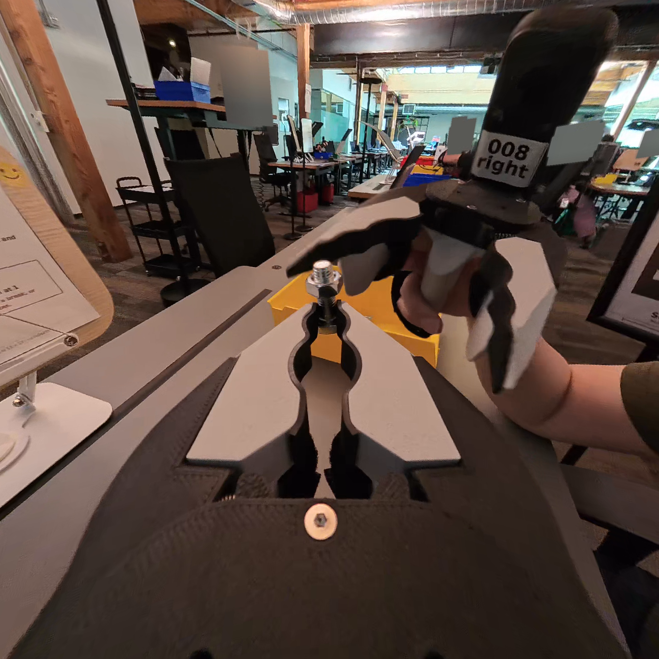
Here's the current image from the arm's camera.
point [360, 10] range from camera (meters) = 4.29
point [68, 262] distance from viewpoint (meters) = 0.33
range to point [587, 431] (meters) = 0.32
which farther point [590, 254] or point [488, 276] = point [590, 254]
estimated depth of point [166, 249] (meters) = 3.00
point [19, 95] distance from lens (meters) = 2.98
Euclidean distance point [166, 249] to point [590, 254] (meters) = 4.98
